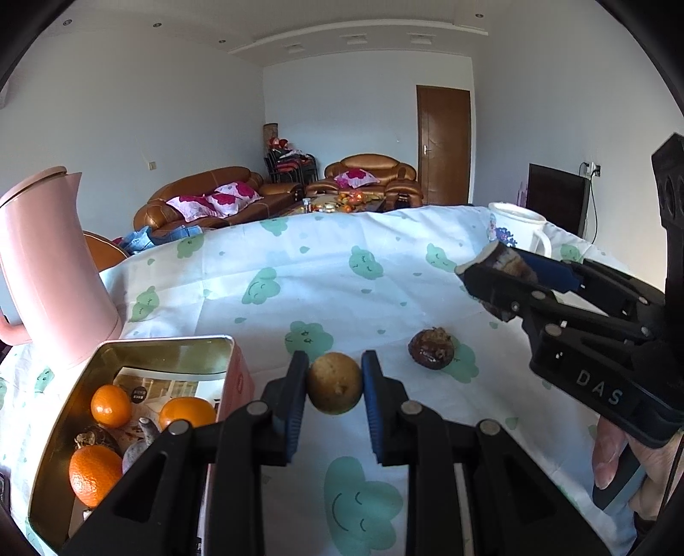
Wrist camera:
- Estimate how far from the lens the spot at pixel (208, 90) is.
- 2405 millimeters
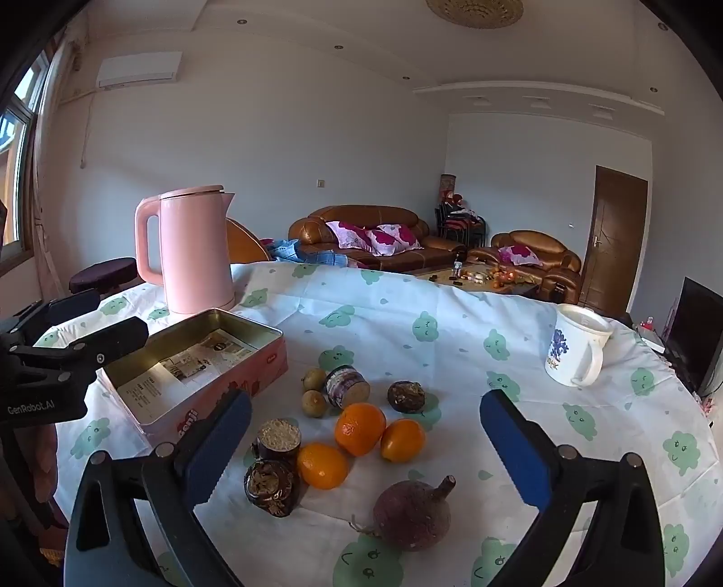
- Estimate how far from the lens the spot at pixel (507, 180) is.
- 3568 millimeters
